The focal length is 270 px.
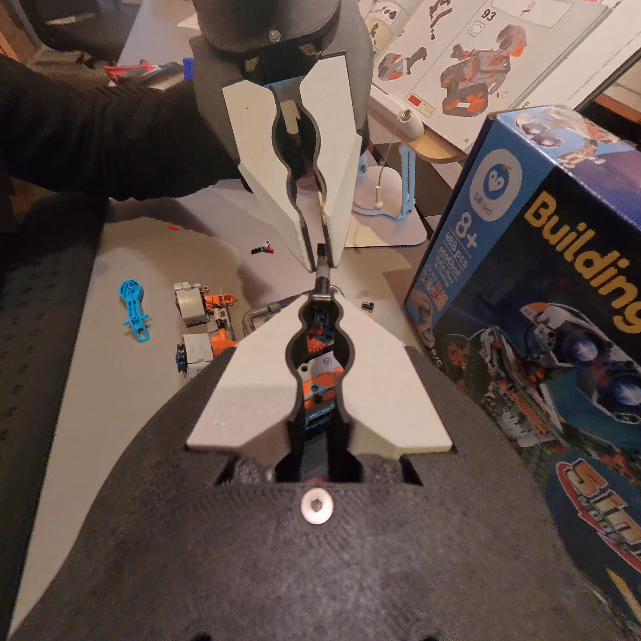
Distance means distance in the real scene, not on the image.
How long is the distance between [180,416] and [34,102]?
0.432m

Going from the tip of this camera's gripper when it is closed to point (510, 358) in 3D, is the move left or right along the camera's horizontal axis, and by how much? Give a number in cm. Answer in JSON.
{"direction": "right", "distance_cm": 14.5}

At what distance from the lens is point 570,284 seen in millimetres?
154

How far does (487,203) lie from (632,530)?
8.45 inches

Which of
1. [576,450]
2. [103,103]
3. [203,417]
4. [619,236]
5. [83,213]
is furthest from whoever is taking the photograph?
[83,213]

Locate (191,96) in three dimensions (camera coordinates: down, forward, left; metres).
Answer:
(-0.228, 0.273, 0.131)

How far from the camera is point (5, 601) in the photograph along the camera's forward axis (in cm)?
19.6

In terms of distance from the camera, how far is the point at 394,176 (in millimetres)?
531

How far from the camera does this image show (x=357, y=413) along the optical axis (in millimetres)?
71

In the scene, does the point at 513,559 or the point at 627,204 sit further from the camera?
the point at 627,204

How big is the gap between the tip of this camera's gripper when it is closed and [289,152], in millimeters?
95

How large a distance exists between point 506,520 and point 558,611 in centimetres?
1.3

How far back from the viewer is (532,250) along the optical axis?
0.172 metres

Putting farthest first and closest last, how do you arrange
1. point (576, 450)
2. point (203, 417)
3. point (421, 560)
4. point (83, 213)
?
point (83, 213), point (576, 450), point (203, 417), point (421, 560)

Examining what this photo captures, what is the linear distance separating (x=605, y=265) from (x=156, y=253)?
469 millimetres

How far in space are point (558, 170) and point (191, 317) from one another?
1.096 feet

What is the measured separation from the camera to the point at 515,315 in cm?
19.4

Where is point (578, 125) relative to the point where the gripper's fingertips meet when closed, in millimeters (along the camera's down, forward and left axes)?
(-109, 18, -163)

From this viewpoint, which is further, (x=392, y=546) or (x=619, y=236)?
(x=619, y=236)

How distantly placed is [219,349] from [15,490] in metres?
0.193

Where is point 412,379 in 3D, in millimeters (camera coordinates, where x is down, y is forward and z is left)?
(18, 82, -28)

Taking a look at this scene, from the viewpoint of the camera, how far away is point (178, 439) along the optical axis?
6.5 cm

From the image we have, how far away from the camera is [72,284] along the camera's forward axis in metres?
0.338

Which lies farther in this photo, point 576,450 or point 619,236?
point 576,450

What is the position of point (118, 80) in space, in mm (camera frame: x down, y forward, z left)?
(-617, 691, 520)

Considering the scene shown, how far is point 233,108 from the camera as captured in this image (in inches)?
5.38

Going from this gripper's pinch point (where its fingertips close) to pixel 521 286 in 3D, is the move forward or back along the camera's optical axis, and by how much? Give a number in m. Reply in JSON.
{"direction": "forward", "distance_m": 0.032}
